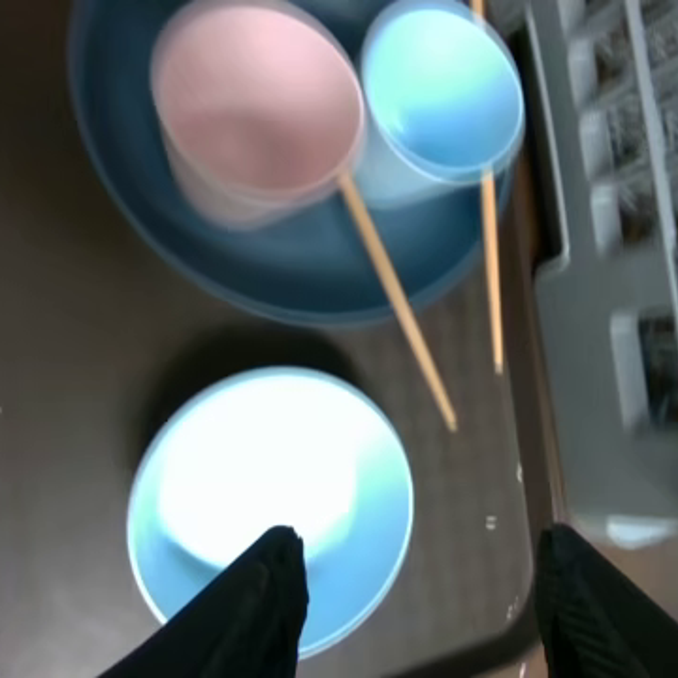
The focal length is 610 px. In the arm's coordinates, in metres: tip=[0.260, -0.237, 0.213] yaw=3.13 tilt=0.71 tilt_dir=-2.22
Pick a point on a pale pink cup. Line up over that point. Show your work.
Pale pink cup: pixel (251, 78)
Spot straight below the gripper: (207, 450)
Error right in the image ≈ -0.001 m
Error up in the image ≈ 0.144 m
Image right, in the arm's axes = (cos(yaw), sin(yaw)) = (cos(3.13), sin(3.13)) = (-1.000, 0.012)
Image up, in the arm's axes = (-sin(yaw), cos(yaw)) = (-0.012, -1.000)
Move = error right * image right + error up * image up = -0.001 * (-1.000, 0.012) + 0.144 * (-0.012, -1.000) = (-0.001, -0.144) m
Target = tip + move = (0.260, -0.237) + (-0.001, -0.144) = (0.259, -0.381) m
Distance to move = sqrt((-0.001)^2 + (-0.144)^2) = 0.144 m
Lined up before the move (within 0.02 m)? 0.144 >= 0.02, so no
